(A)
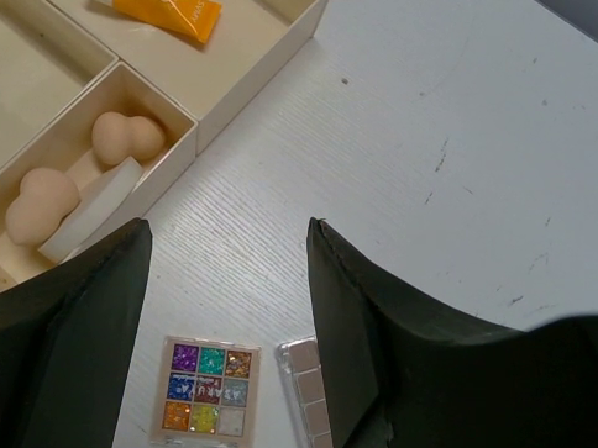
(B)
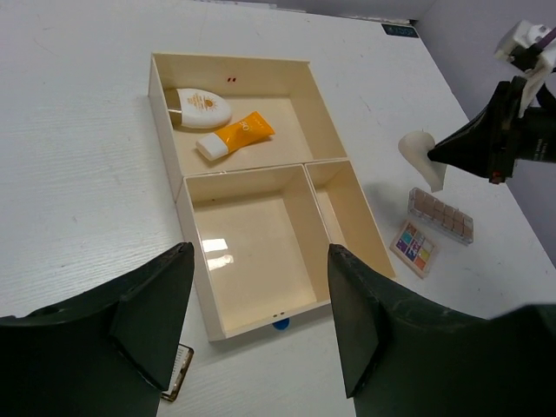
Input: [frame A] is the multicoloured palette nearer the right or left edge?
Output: left
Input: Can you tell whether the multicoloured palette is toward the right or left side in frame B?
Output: right
